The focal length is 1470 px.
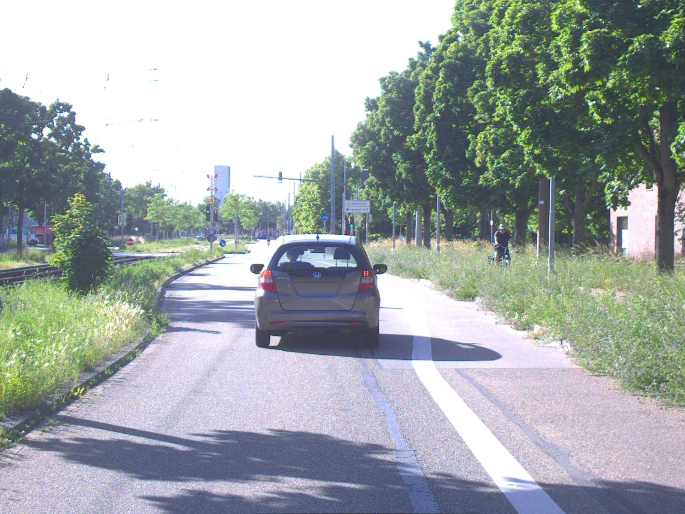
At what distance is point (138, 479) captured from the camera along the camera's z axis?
896cm

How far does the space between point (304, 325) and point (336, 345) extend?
129 centimetres

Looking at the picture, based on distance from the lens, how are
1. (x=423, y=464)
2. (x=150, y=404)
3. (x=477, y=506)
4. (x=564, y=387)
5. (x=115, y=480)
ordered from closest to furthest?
1. (x=477, y=506)
2. (x=115, y=480)
3. (x=423, y=464)
4. (x=150, y=404)
5. (x=564, y=387)

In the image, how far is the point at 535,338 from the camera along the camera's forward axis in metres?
21.2

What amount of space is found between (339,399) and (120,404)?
200 cm

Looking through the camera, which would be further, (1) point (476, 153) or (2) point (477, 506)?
(1) point (476, 153)

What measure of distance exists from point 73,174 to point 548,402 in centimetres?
6794

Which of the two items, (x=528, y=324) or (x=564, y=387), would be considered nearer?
(x=564, y=387)

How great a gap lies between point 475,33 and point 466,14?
87cm

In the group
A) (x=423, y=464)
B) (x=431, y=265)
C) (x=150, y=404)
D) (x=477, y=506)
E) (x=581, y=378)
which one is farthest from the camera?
(x=431, y=265)

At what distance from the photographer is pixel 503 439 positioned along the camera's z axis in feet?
35.7

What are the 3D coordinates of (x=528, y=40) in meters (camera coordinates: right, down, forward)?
(4.48, -5.17, 35.20)

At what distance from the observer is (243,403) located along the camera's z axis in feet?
42.6

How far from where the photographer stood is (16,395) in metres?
11.5

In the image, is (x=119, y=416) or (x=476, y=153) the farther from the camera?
(x=476, y=153)

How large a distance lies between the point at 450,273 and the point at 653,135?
671 centimetres

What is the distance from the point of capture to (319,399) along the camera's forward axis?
13.4m

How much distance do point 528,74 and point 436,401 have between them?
24488mm

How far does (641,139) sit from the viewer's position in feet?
114

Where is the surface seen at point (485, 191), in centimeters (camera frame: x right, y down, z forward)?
(606, -275, 6205)

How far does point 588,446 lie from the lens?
10579 millimetres

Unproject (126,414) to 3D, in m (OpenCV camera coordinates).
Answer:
(-1.77, 1.28, 12.05)

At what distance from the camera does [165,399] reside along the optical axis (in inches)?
522
